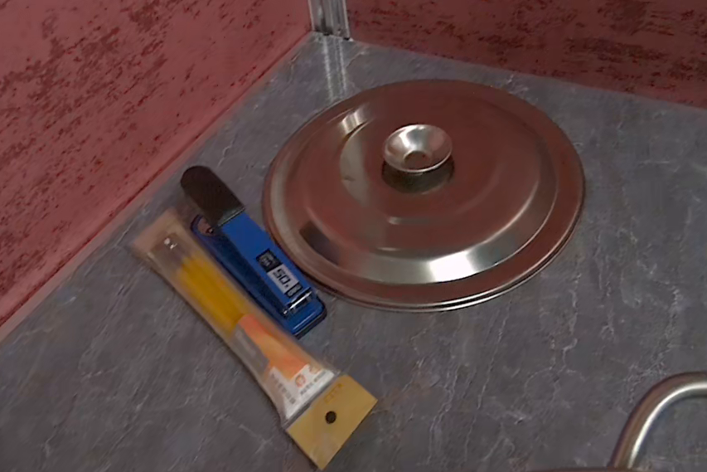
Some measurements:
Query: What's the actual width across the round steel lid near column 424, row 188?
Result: 10.2 in
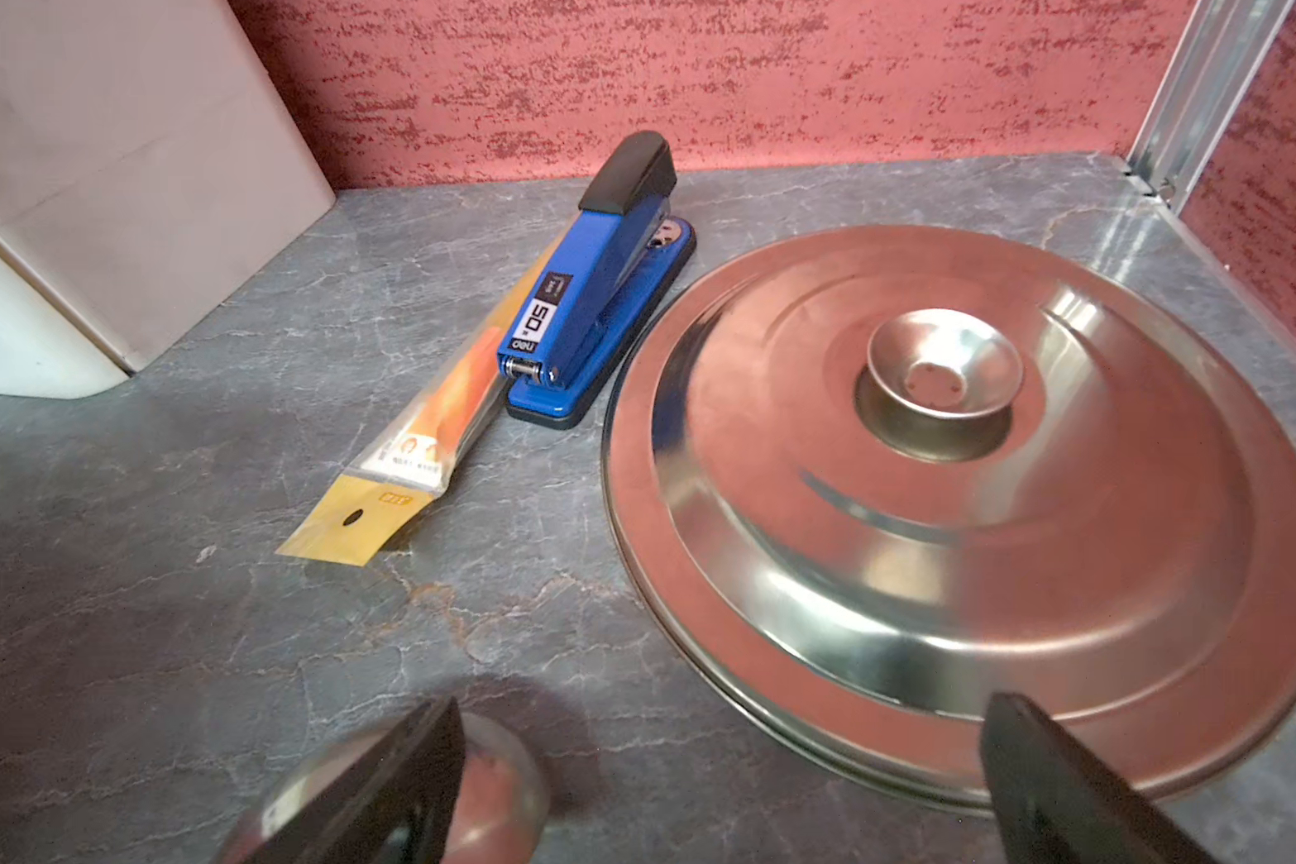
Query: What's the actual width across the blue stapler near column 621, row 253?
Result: 2.2 in
